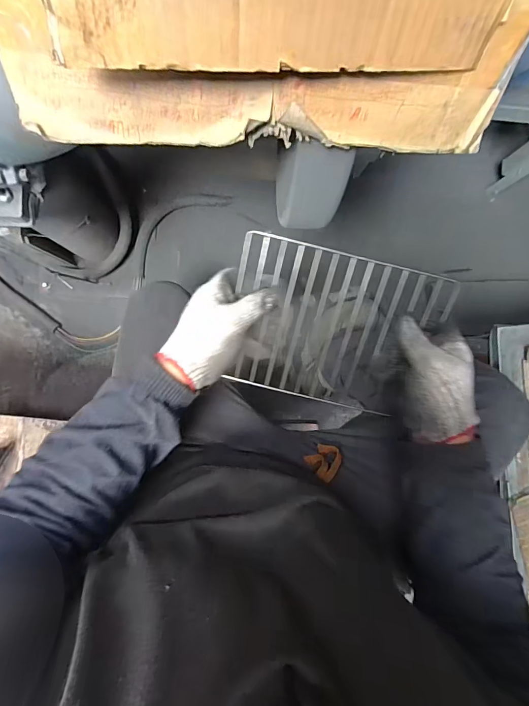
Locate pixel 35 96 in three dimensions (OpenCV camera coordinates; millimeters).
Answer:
(-164, -184, 256)

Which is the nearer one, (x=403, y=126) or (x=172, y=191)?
(x=403, y=126)

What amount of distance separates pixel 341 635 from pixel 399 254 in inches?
39.21

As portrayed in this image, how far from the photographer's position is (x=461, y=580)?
364mm

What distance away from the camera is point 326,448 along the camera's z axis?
1.724 ft

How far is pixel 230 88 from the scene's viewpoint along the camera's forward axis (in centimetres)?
26.4

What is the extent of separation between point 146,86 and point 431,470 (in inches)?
17.93

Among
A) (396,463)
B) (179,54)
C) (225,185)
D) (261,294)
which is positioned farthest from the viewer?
(225,185)

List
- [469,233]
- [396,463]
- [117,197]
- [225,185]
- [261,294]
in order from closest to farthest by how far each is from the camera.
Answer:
[261,294] < [396,463] < [117,197] < [225,185] < [469,233]

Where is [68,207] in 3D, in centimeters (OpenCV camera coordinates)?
(-42.9, -31.9, 78.4)

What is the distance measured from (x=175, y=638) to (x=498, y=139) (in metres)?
1.30

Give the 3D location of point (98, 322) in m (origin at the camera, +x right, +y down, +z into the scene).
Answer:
(-0.460, -0.085, 0.993)

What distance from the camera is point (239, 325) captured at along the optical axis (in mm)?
383

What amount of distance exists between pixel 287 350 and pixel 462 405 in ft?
0.66

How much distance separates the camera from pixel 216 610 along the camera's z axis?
0.24 meters

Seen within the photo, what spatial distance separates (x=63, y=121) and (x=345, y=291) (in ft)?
1.00

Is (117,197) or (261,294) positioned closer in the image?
(261,294)

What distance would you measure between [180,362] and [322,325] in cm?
17.6

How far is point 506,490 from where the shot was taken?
58.1 centimetres

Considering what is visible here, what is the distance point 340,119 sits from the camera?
28.3 centimetres

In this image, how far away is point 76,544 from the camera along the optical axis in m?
0.33

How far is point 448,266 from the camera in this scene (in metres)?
1.11

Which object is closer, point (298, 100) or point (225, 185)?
point (298, 100)
